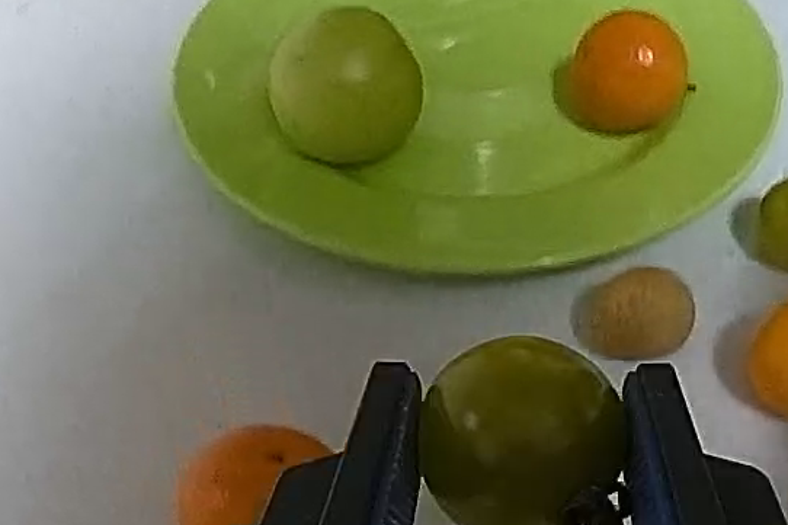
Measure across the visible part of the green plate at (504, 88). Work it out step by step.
True size ≈ 21.5 cm
Edge pixels: (175, 88), (780, 88)
Size in the image = 780 - 175 = 605 px
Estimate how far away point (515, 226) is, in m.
0.265
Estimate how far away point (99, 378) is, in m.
0.231
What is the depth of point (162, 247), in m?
0.271
